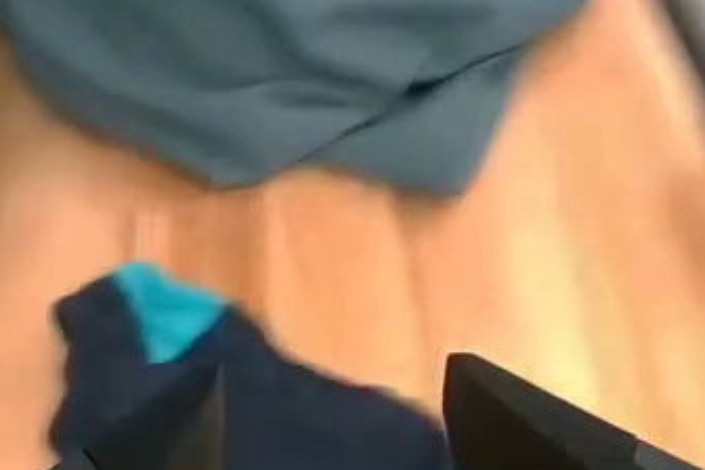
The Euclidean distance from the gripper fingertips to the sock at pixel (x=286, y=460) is 11.0 cm.
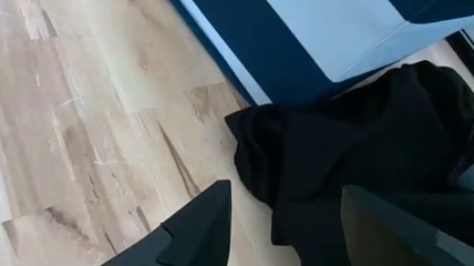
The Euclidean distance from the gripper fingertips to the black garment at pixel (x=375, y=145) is 14.8 cm.
